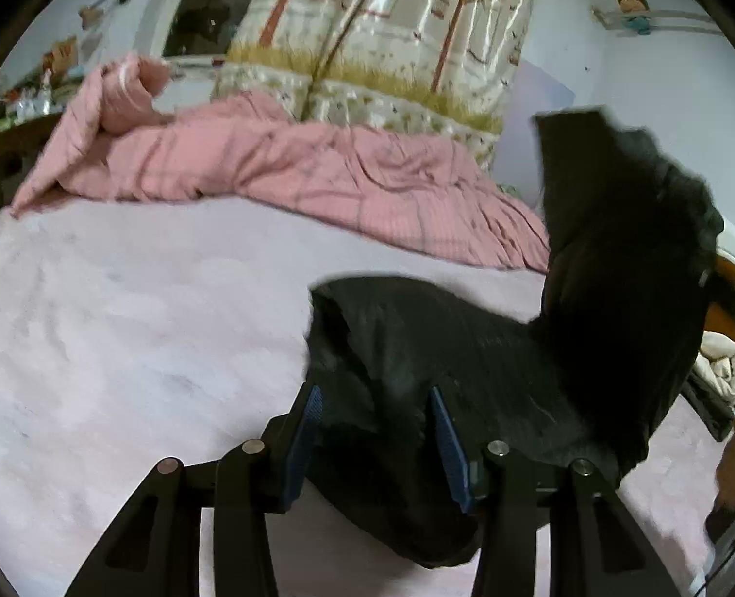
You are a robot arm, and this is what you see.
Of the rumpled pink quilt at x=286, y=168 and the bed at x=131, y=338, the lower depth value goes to the bed.
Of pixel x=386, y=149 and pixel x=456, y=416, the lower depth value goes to pixel x=456, y=416.
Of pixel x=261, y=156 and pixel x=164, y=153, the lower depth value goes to pixel x=164, y=153.
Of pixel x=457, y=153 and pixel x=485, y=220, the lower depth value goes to pixel x=485, y=220.
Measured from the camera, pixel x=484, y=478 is 6.2 cm away.
